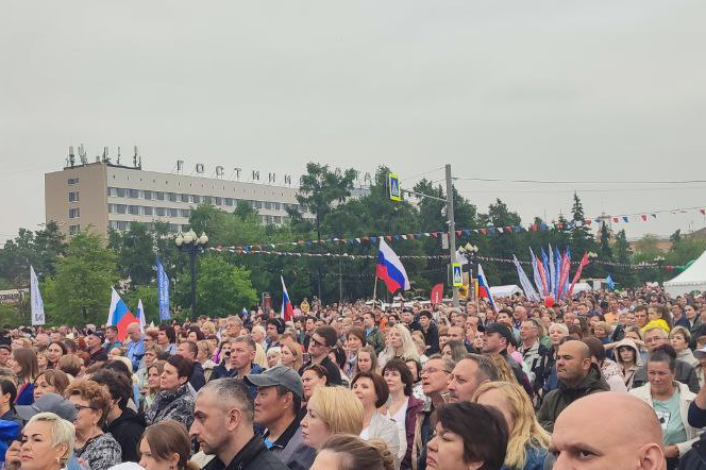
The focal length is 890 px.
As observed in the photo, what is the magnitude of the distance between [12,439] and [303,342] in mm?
13388

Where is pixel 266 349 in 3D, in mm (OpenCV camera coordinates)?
(-1472, 1939, 15171)

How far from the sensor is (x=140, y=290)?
5722 centimetres

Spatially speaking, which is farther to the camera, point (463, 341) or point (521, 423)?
point (463, 341)

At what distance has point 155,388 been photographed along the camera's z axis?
1016cm

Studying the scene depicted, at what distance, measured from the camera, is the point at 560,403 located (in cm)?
710

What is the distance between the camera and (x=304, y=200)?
253 feet

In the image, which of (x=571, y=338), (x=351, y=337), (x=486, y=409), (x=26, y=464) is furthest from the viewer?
(x=351, y=337)

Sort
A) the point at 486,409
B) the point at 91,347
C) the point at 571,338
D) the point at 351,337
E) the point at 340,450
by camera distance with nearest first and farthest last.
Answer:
the point at 340,450
the point at 486,409
the point at 571,338
the point at 351,337
the point at 91,347

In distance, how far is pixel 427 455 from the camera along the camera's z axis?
386 cm

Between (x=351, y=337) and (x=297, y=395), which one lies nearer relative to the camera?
(x=297, y=395)

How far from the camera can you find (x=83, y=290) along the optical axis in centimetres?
5026

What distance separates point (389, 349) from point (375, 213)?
5808cm

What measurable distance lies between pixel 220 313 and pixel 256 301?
6021mm

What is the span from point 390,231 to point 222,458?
63490mm

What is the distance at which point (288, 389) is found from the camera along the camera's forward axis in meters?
5.85

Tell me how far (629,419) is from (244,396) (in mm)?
2498

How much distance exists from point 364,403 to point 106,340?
46.9ft

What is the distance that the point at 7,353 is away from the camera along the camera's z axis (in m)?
14.2

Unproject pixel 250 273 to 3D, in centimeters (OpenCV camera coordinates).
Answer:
(-745, 282, 6471)

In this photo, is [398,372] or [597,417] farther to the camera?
[398,372]

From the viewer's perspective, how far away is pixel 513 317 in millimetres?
22974

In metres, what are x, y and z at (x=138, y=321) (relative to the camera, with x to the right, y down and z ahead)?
(-4.80, 1.94, 20.01)
